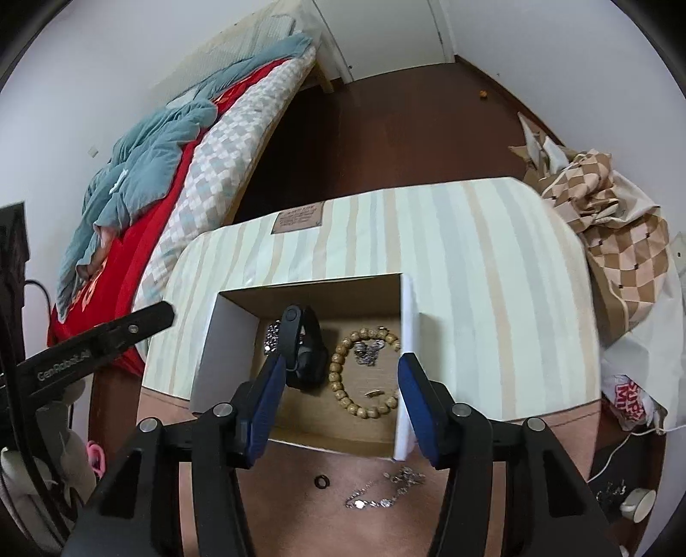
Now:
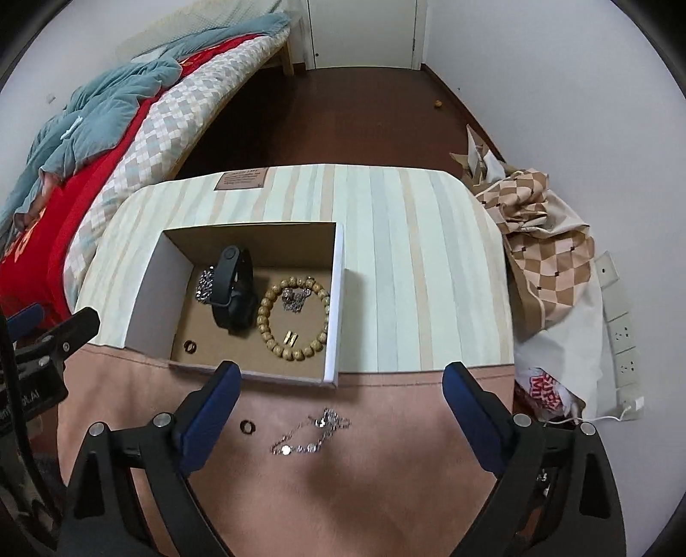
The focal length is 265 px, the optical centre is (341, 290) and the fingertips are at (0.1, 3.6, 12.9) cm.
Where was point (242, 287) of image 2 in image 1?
[311, 342]
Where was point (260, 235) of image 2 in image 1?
[322, 291]
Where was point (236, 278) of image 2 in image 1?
[302, 338]
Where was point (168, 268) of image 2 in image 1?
[231, 327]
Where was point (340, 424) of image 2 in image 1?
[415, 481]
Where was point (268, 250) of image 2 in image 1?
[333, 303]
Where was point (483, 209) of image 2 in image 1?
[558, 217]
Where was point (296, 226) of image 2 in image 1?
[360, 281]
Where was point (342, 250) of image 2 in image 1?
[412, 305]
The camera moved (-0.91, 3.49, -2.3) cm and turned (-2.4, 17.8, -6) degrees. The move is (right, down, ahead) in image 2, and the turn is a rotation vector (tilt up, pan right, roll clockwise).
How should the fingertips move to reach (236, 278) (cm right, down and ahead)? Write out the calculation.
Same point in image 1: (302, 338)
Lens distortion: small
Without the rotation = (302, 338) rotated by (2.4, -17.8, 6) degrees = (207, 322)
Shift in y = 322 - 278 = 44 px
Pixels from centre = 322 - 290 = 32 px
Depth = (focal length * move down - pixels from centre * move ahead) / shift = (265 * 3.49 - 32 * (-2.3)) / 44 = (924.85 - (-73.6)) / 44 = 998.45 / 44 = 22.7 cm
Right of the camera ~ -9.5 cm
Down from the camera ~ -1.1 cm
From the fingertips = (right, down, depth) - fingertips = (-9.5, -1.1, 22.7) - (0.1, 3.6, 12.9) = (-9.6, -4.7, 9.8) cm
Between the fingers? no
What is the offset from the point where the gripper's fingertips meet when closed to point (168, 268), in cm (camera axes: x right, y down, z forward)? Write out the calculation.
Same point in image 1: (231, 327)
Lens distortion: too large to triangulate
Depth ~ 22.6 cm
Right of the camera ~ -17.4 cm
Down from the camera ~ -2.2 cm
From the fingertips = (right, down, depth) - fingertips = (-17.4, -2.2, 22.6) - (0.1, 3.6, 12.9) = (-17.5, -5.8, 9.7) cm
Between the fingers? no
